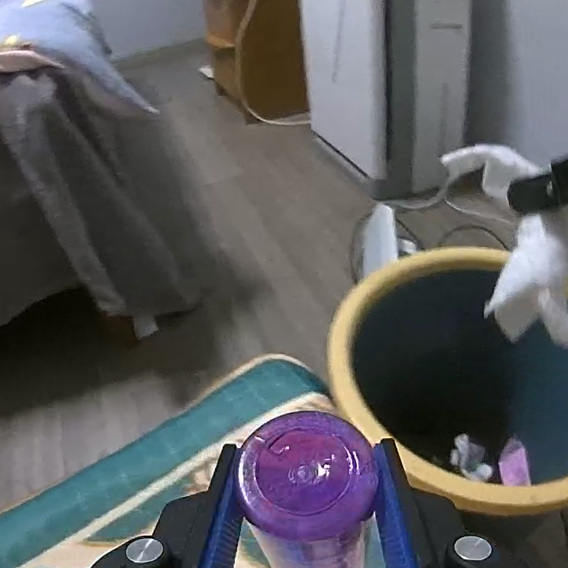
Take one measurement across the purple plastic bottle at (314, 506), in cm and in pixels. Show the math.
Actual span ~ 2.8 cm
Edge pixels: (238, 493), (370, 516)
Apparent span = sqrt((370 - 238)**2 + (516 - 493)**2) = 134 px
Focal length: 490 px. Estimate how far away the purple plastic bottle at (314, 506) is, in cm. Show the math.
Distance = focal length * actual span / apparent span = 490 * 2.8 / 134 = 10.2 cm
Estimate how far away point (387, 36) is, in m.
0.779
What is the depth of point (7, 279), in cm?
58.5
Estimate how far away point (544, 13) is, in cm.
68.0
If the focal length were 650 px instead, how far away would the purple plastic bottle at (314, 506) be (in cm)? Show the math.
Distance = focal length * actual span / apparent span = 650 * 2.8 / 134 = 13.6 cm
